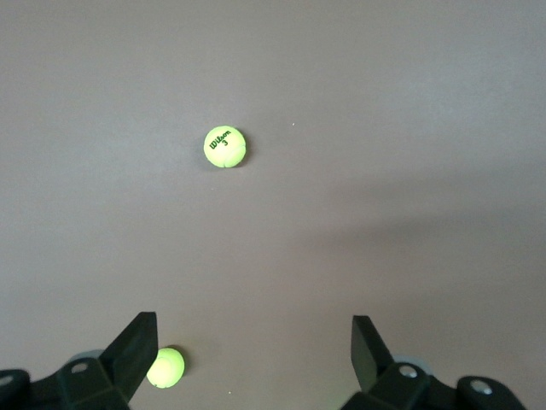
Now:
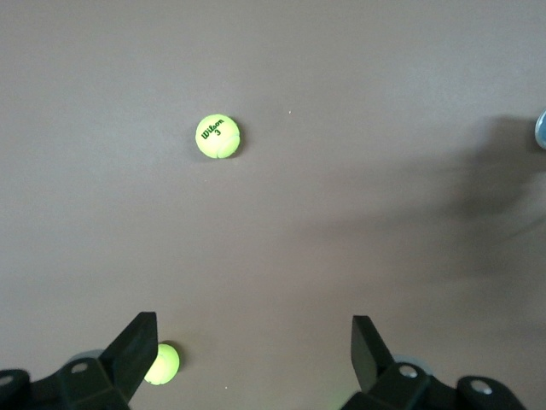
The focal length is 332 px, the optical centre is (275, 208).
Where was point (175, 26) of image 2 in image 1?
[185, 43]
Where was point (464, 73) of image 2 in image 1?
[459, 88]
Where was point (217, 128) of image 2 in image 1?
[225, 139]
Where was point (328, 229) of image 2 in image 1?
[329, 236]
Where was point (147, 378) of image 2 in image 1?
[152, 381]
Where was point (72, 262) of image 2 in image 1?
[82, 267]
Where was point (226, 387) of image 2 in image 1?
[230, 392]
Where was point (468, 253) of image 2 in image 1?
[466, 260]
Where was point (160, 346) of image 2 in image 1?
[165, 349]
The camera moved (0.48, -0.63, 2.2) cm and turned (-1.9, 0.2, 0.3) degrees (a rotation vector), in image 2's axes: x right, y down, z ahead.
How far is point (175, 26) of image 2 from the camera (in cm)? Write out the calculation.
In image 1: (185, 43)
Lens distortion: small
Corrected for the turn = (185, 43) rotated by (1.9, -0.2, -0.3) degrees = (181, 29)
Parallax in x = 181 - 175 = 6 px, too small to triangulate
Depth by eye ≈ 52.5 cm
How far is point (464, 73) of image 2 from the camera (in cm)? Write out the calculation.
In image 1: (459, 88)
Lens distortion: small
Corrected for the turn = (459, 88) rotated by (1.9, -0.2, -0.3) degrees = (459, 75)
Parallax in x = 459 - 464 = -5 px, too small to triangulate
Depth by eye ≈ 53.6 cm
